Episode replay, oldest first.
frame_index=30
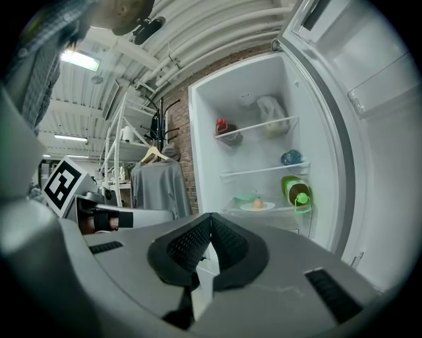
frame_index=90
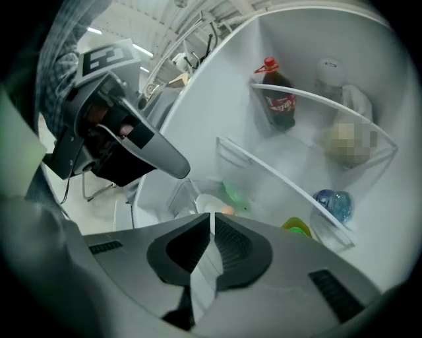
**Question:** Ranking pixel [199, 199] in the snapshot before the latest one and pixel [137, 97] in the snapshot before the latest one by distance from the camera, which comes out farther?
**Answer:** pixel [137, 97] in the snapshot before the latest one

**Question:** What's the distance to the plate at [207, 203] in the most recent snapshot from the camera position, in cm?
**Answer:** roughly 24.9 centimeters

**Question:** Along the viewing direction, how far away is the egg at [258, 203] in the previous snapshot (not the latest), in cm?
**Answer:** roughly 39.1 centimeters

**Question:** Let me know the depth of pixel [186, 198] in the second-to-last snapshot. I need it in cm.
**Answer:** roughly 57.1 centimeters

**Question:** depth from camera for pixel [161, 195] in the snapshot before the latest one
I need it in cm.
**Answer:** roughly 59.9 centimeters

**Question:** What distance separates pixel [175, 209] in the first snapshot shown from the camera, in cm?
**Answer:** roughly 59.1 centimeters

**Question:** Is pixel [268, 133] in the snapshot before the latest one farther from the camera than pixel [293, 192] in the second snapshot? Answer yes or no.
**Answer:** yes

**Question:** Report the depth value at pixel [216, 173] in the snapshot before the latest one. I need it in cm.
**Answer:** roughly 47.7 centimeters

